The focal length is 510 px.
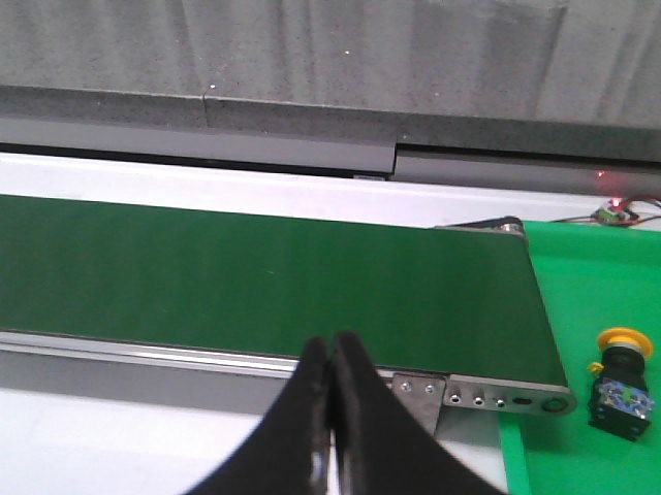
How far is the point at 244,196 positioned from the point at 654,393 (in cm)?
43.9

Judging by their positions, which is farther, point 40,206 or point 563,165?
point 563,165

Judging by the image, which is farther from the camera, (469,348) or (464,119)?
(464,119)

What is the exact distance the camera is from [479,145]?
1.885ft

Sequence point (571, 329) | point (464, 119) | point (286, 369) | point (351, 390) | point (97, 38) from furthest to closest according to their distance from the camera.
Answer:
point (97, 38)
point (464, 119)
point (571, 329)
point (286, 369)
point (351, 390)

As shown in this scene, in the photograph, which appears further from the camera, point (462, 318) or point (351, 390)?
point (462, 318)

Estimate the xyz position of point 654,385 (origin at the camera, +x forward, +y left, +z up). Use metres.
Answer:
(0.409, -0.261, -0.119)

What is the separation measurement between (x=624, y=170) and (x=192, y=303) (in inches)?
20.14

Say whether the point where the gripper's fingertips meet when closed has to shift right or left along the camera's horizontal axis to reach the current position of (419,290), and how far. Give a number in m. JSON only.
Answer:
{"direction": "right", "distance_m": 0.068}

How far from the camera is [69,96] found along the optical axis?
0.59 meters

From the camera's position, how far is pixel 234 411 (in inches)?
15.22

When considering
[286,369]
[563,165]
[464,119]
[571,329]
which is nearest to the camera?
[286,369]

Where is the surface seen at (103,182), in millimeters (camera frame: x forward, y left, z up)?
(615, 269, 64)

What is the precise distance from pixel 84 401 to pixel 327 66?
0.47 m

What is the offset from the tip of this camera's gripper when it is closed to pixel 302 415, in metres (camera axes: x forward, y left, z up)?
(-0.037, 0.007, 0.004)

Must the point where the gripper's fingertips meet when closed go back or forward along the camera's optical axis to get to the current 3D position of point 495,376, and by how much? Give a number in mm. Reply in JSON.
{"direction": "forward", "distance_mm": 212}

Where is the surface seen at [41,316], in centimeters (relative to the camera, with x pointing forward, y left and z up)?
(36.2, 20.1, -5.7)

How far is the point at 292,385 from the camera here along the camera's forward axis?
0.293 ft

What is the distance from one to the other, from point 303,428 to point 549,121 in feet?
1.81

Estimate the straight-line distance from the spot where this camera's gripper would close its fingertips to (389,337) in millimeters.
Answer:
243

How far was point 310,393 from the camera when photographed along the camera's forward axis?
8.6cm

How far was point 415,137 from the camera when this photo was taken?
57.8cm

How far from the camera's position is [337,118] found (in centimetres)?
57.2

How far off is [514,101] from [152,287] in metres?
0.44

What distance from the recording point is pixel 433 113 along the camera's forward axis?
21.93 inches

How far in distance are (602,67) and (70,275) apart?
66.7 centimetres

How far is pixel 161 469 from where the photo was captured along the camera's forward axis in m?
0.35
